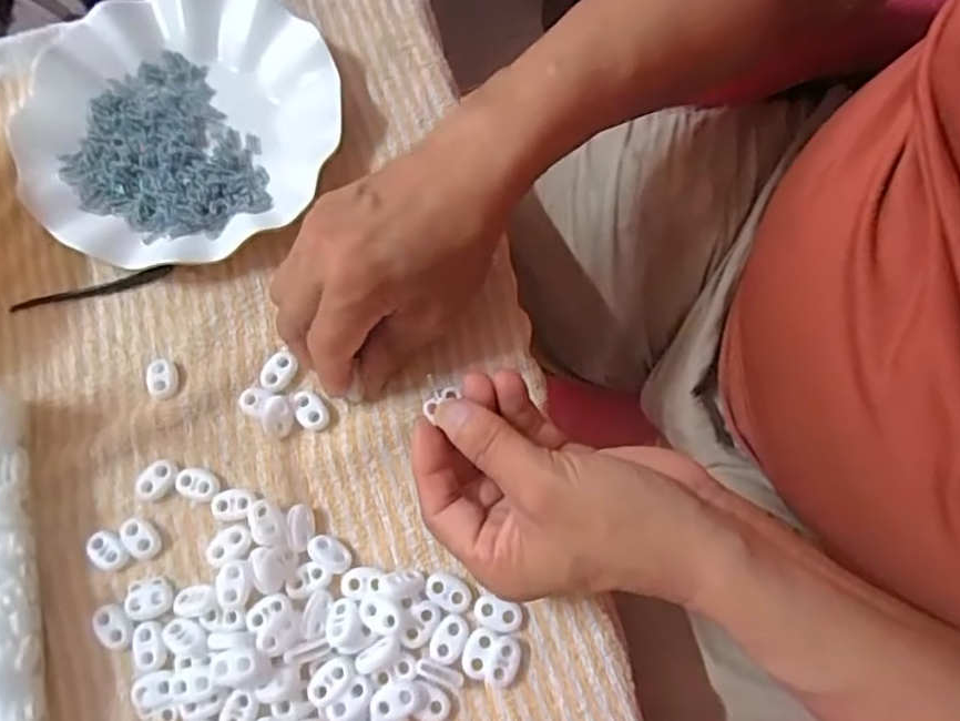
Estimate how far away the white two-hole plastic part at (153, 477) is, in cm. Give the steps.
Opposite edges: (135, 480), (174, 479)
Real size ≈ 2.0 cm
Apparent size = √((174 − 135)² + (480 − 479)²) = 39 px
Focal length ≈ 690 px
Depth = focal length × real size ÷ apparent size = 690 × 2.0 ÷ 39 = 35.4 cm
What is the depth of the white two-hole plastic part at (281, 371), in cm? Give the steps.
Opposite edges: (292, 355), (264, 389)
Real size ≈ 2.3 cm
Apparent size = √((292 − 264)² + (389 − 355)²) = 44 px
Depth = focal length × real size ÷ apparent size = 690 × 2.3 ÷ 44 = 36.1 cm
